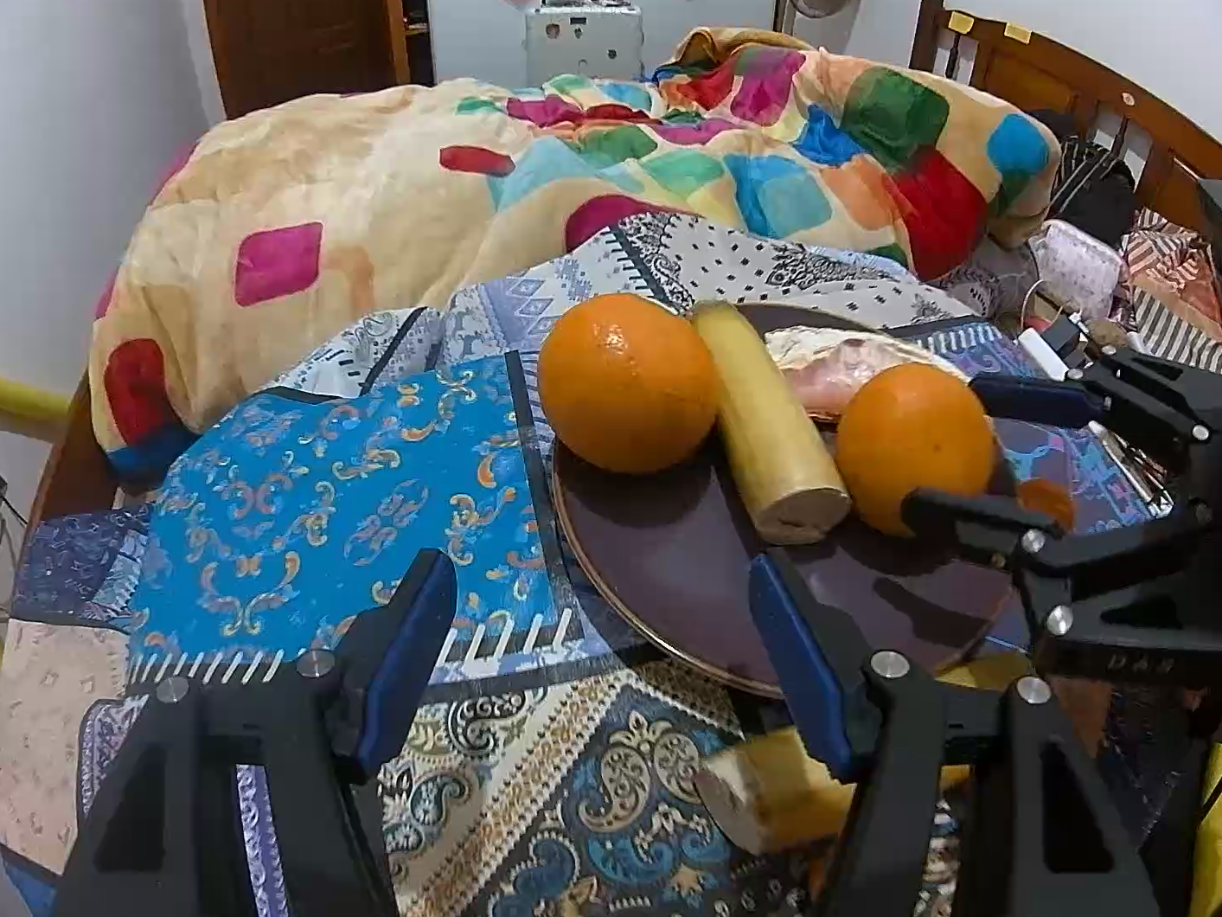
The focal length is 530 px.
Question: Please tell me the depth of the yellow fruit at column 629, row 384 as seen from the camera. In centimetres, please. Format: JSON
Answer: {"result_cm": 16.6}

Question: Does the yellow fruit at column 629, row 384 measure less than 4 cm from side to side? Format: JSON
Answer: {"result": false}

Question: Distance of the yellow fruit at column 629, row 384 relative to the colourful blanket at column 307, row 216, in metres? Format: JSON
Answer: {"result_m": 0.431}

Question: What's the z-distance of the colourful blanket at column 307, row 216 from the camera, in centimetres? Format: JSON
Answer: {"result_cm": 42.4}

